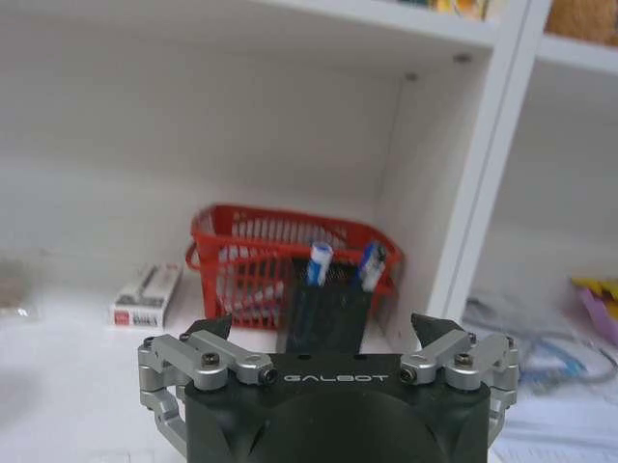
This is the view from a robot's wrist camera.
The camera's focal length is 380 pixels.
Need the closer of the spot at (577, 161) and the spot at (141, 14) to the camera.
Answer: spot at (141, 14)
quick check: the spot at (426, 291) or the spot at (532, 155) closer to cam?
Answer: spot at (426, 291)
What is the depth value of the spot at (98, 204), in centimeters? Number only.
Answer: 55.7
Is the distance from the camera to the spot at (323, 18) greater than the distance to the spot at (360, 78)? Write 1 for yes and 0 for no.
Answer: 0
How much is the distance from the spot at (426, 291) to the spot at (577, 161), in centimeters? Number only.
Answer: 41.4
